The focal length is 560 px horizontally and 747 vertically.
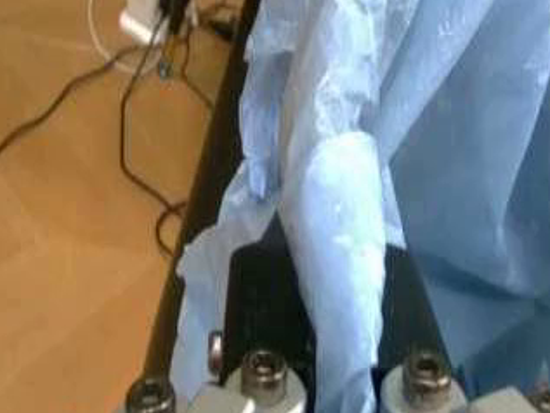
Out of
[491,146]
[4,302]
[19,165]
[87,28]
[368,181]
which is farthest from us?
[87,28]

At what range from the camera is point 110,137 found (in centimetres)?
111.5

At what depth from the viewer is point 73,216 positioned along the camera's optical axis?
100.4 cm

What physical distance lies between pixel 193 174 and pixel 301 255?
40.95 inches

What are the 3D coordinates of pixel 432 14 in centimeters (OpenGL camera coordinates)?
(3.5, 3.1, -12.4)

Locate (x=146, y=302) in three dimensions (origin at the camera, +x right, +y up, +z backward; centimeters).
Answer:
(-21.8, -12.5, -95.7)

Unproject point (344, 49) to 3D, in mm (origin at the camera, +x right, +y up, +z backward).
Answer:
(13, 22, -105)

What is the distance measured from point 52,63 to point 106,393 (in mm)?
574

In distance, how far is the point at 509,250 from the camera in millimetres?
186

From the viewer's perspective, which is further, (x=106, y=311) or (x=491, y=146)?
(x=106, y=311)

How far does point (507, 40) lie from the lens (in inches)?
5.73

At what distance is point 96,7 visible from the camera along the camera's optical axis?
1.295 m

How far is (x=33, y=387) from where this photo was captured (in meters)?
0.837

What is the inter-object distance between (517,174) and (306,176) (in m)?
0.110

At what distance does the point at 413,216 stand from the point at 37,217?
3.037 ft

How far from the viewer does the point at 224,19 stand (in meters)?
1.390

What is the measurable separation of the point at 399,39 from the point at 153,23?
1.207 m

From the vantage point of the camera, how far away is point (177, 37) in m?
1.309

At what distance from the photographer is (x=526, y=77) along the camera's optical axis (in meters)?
0.150

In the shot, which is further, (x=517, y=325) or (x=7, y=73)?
(x=7, y=73)

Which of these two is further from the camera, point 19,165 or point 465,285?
point 19,165

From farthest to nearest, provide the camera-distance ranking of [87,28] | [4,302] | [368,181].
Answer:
1. [87,28]
2. [4,302]
3. [368,181]
